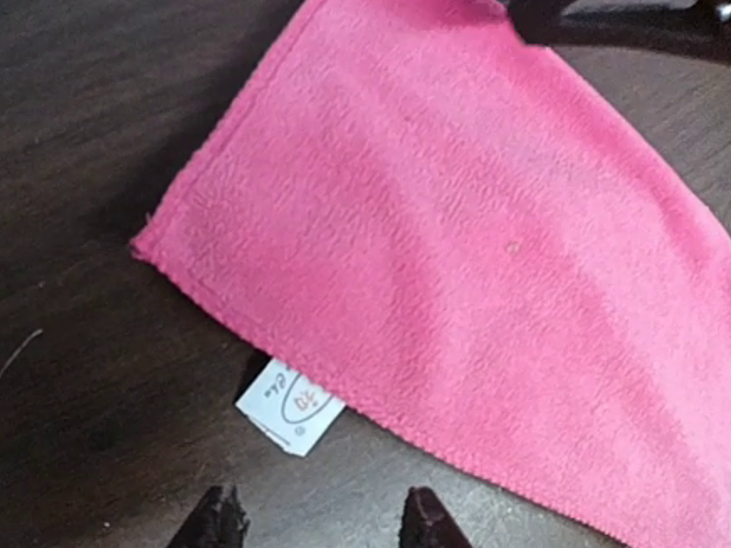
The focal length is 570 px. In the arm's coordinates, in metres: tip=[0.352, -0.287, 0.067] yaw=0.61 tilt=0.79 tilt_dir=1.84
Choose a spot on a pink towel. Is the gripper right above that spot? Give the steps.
Pink towel: at (417, 212)
Spot straight below the gripper: (253, 475)
Offset right in the image: about 0.047 m
Offset up in the image: about 0.077 m
Image right, in the arm's axes = (cos(yaw), sin(yaw)) = (cos(0.61), sin(0.61)) = (0.820, 0.573)
Image up, in the arm's axes = (-sin(yaw), cos(yaw)) = (-0.573, 0.820)
Move = offset right * image right + offset up * image up = 0.047 * (0.820, 0.573) + 0.077 * (-0.573, 0.820) = (-0.006, 0.090) m
New position = tip + move = (0.352, -0.287) + (-0.006, 0.090) = (0.346, -0.197) m
Distance to move = sqrt((-0.006)^2 + 0.090^2) = 0.090 m
Lined up (within 0.02 m)? 0.090 >= 0.02, so no
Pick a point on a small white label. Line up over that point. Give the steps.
Small white label: at (286, 405)
Spot straight below the gripper: (253, 475)
Offset right in the image: about 0.009 m
Offset up in the image: about 0.020 m
Image right, in the arm's axes = (cos(yaw), sin(yaw)) = (cos(0.61), sin(0.61)) = (0.820, 0.573)
Image up, in the arm's axes = (-sin(yaw), cos(yaw)) = (-0.573, 0.820)
Move = offset right * image right + offset up * image up = 0.009 * (0.820, 0.573) + 0.020 * (-0.573, 0.820) = (-0.004, 0.022) m
New position = tip + move = (0.352, -0.287) + (-0.004, 0.022) = (0.348, -0.265) m
Distance to move = sqrt((-0.004)^2 + 0.022^2) = 0.022 m
Lined up already (within 0.02 m)? 0.022 >= 0.02, so no
